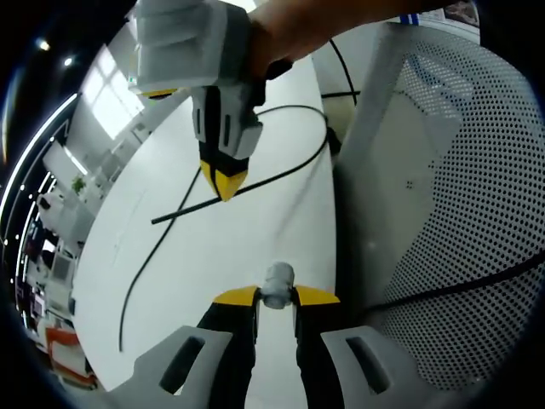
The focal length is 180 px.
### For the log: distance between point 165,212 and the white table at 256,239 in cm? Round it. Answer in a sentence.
The distance from point 165,212 to the white table at 256,239 is 26 centimetres.

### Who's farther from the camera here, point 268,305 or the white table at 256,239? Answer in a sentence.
Between the white table at 256,239 and point 268,305, the one that lies farther from the camera is the white table at 256,239.

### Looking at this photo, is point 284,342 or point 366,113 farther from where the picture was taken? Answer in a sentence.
As for point 284,342 and point 366,113, the farther away is point 366,113.

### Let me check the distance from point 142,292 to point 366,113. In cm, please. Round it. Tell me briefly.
Between point 142,292 and point 366,113, the distance is 49 centimetres.

